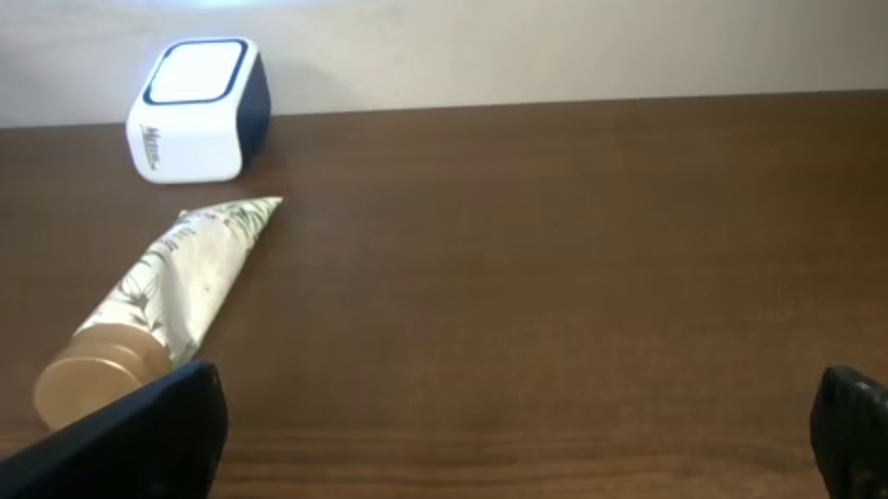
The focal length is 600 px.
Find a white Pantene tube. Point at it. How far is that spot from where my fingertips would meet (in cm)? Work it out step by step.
Where the fingertips would meet: at (514, 395), depth ~ 9.5 cm
White Pantene tube: at (143, 331), depth ~ 29.8 cm
Ahead = object depth - fingertip depth = 29.8 - 9.5 = 20.3 cm
Right of the fingertips ~ -18.6 cm
Down from the fingertips ~ 4.4 cm
Total distance = sqrt(ahead**2 + right**2 + down**2) = sqrt(20.3**2 + (-18.6)**2 + 4.4**2) = 27.9 cm
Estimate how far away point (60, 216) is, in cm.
47.1
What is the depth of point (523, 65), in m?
0.617
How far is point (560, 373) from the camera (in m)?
0.318
